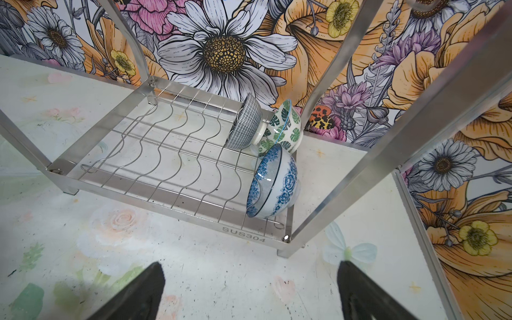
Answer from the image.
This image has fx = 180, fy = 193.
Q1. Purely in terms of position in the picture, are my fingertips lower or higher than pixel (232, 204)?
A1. Lower.

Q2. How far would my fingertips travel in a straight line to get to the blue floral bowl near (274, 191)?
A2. 5.7 inches.

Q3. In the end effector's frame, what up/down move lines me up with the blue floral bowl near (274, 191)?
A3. Down 1.6 inches.

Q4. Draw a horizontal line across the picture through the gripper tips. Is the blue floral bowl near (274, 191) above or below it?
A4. Above.

